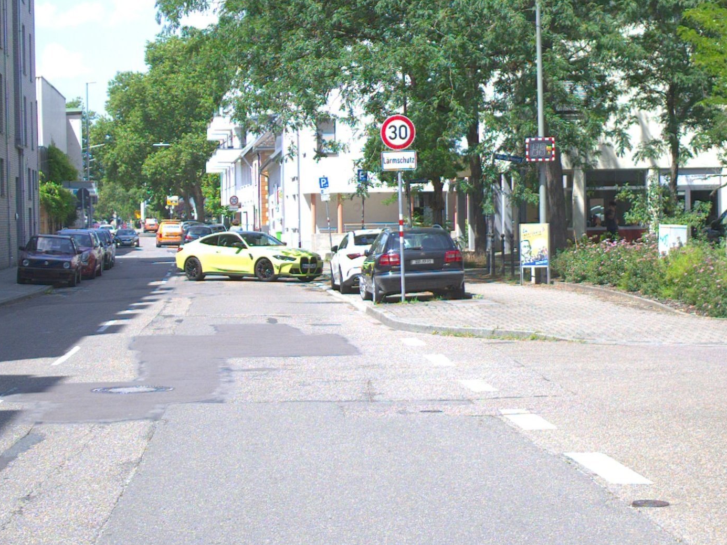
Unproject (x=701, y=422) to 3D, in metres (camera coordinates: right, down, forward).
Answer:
(2.57, 1.13, 13.73)

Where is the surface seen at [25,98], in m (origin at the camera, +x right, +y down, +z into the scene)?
(-11.83, -6.06, 62.82)

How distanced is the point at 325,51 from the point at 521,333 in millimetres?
20963

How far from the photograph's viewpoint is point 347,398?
1586 cm

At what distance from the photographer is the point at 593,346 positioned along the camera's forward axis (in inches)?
868

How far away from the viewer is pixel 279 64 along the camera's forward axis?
47.4 m

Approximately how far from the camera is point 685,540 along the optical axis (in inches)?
341

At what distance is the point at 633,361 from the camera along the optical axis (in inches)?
765

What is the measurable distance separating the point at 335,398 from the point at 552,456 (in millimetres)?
4311

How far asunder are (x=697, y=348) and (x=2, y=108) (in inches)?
1485

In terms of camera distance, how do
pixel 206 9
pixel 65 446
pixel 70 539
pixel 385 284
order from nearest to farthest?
pixel 70 539 → pixel 65 446 → pixel 385 284 → pixel 206 9

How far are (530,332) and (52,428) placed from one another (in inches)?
418

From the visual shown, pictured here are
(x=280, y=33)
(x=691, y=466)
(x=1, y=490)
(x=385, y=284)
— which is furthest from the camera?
(x=280, y=33)

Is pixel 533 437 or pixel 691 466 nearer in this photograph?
pixel 691 466

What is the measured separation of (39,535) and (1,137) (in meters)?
47.5

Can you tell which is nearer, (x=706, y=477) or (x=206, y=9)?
(x=706, y=477)

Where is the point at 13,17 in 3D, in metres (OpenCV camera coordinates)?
(-11.60, -8.41, 59.54)

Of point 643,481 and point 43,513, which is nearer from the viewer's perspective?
point 43,513

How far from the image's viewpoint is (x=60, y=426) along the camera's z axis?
14057 millimetres

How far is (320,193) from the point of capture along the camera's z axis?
7844 centimetres

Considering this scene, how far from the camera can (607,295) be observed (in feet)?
102

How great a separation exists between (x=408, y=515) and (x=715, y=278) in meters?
19.3

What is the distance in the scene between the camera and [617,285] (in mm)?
33870
